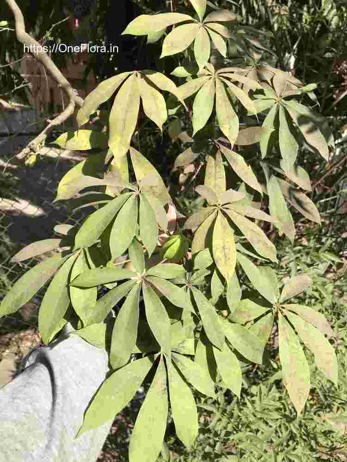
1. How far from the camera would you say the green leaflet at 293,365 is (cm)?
84.6 centimetres
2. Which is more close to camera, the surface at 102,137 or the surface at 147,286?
The surface at 147,286
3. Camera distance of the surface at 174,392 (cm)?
79.2 centimetres
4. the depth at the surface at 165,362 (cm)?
82.1 centimetres
